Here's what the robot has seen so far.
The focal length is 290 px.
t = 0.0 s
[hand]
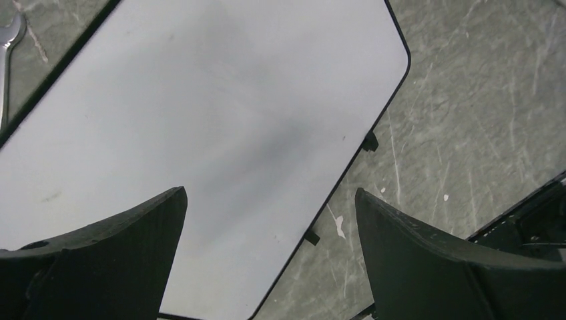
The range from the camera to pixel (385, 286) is 4.1 inches.
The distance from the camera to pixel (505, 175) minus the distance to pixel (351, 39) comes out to 6.0 inches.
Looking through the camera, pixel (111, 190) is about 8.4 inches away.
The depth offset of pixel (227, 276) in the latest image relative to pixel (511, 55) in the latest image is -6.5 inches.
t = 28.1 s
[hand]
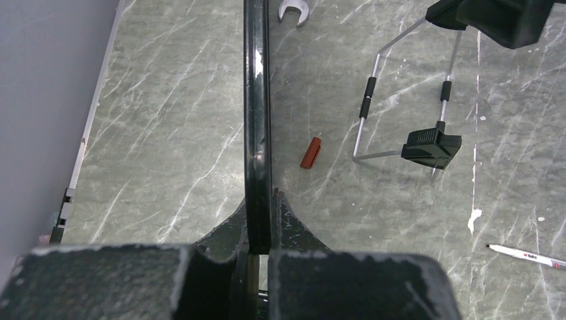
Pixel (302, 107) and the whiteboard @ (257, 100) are 11.6 inches apart.
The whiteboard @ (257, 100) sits 3.7 inches from the camera.
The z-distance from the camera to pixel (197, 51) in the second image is 15.6 inches.
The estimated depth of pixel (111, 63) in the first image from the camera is 7.6 inches.
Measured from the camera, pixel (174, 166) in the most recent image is 14.6 inches away.
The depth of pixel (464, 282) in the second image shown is 13.6 inches.
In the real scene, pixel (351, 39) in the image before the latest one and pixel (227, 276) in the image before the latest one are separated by 11.3 inches, point to point.
